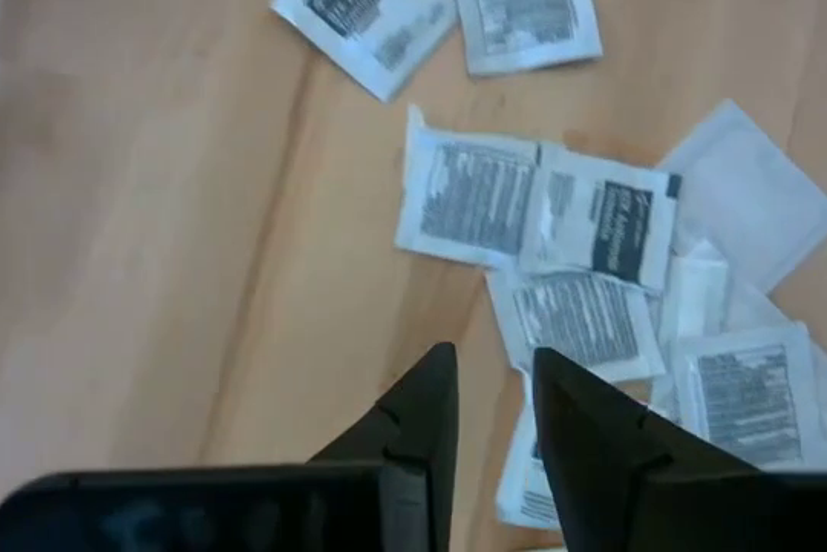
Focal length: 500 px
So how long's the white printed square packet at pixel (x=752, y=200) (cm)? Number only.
6.5
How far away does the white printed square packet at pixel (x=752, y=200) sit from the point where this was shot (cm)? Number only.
19.1
